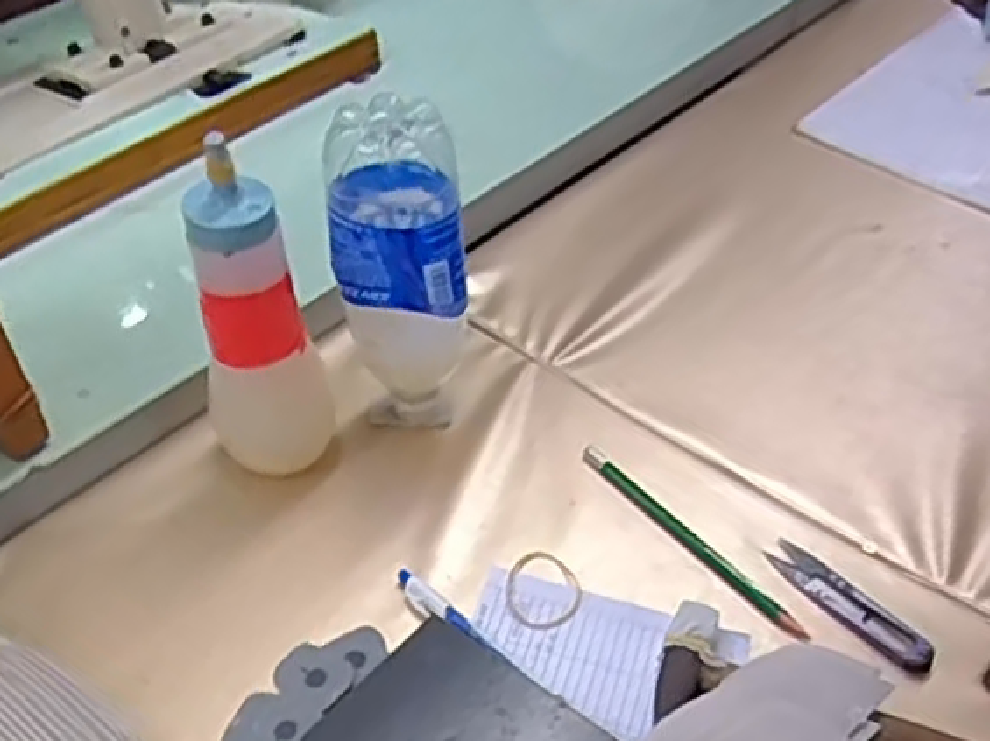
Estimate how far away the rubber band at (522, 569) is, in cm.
58.5
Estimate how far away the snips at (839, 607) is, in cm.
57.7
